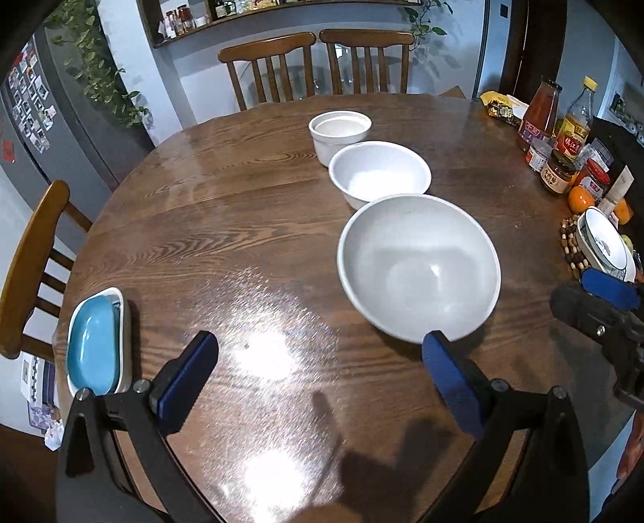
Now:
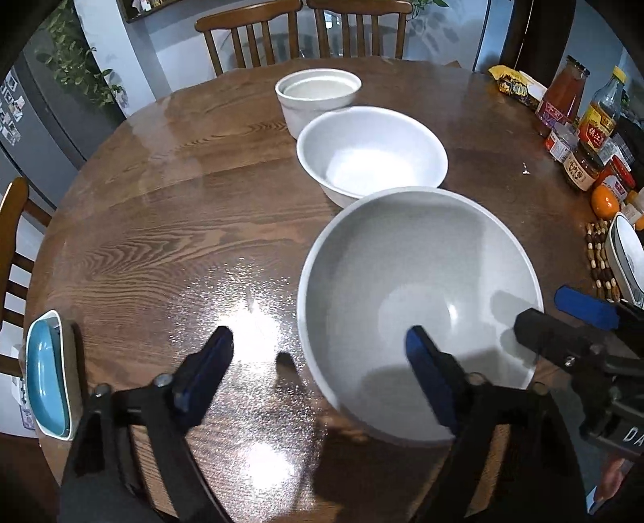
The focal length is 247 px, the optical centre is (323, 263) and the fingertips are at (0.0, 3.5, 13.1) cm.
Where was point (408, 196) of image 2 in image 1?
[402, 199]
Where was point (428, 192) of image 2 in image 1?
[415, 197]
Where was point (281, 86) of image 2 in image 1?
[313, 124]
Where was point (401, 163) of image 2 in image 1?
[399, 178]
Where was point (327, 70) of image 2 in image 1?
[345, 111]
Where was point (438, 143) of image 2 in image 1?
[425, 164]
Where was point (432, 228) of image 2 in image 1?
[420, 220]
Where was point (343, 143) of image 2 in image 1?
[359, 168]
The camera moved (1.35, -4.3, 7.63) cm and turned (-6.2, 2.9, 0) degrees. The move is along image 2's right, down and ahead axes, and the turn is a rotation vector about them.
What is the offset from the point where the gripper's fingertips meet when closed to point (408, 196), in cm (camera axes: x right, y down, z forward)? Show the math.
In image 1: (402, 199)
Lens distortion: small
With the camera's turn undone = (402, 199) rotated by (6.2, -2.9, 0) degrees = (391, 171)
Parallax in y = 171 − 196 = -25 px
Pixels from centre = 171 − 263 = -92 px
Depth = (focal length × move down − pixels from centre × move ahead) ÷ parallax = (247 × (-4.3) − (-92) × 7.63) ÷ (-25) = (-1062.1 − (-701.96)) ÷ (-25) = -360.14 ÷ (-25) = 14.4 cm
Right of the camera ≈ 5.3 cm
Down from the camera ≈ -4.1 cm
Offset = (right, down, depth) − fingertips = (5.3, -4.1, 14.4) − (0.0, 3.5, 13.1) = (5.3, -7.6, 1.3) cm
Between the fingers? no
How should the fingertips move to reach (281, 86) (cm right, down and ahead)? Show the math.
In image 1: (313, 124)
Lens distortion: too large to triangulate
Depth ≈ 19.7 cm
Right of the camera ≈ -4.1 cm
Down from the camera ≈ -17.6 cm
Offset = (right, down, depth) − fingertips = (-4.1, -17.6, 19.7) − (0.0, 3.5, 13.1) = (-4.1, -21.1, 6.6) cm
Between the fingers? no
